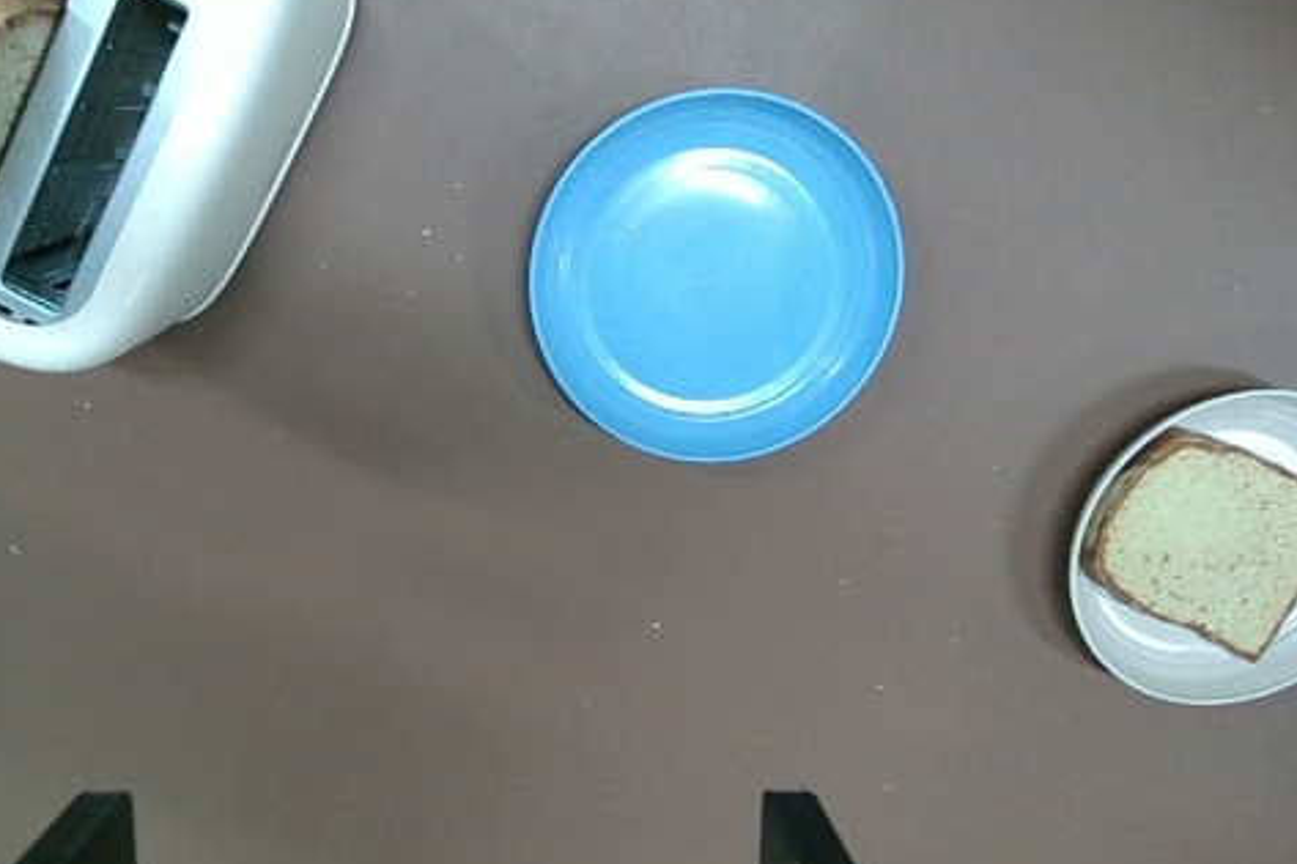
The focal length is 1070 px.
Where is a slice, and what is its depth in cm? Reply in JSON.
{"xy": [1207, 538], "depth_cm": 61.6}
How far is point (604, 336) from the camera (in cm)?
58.4
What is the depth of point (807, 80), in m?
0.56
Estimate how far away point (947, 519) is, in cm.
62.9
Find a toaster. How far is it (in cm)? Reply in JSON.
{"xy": [196, 50], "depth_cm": 39.2}
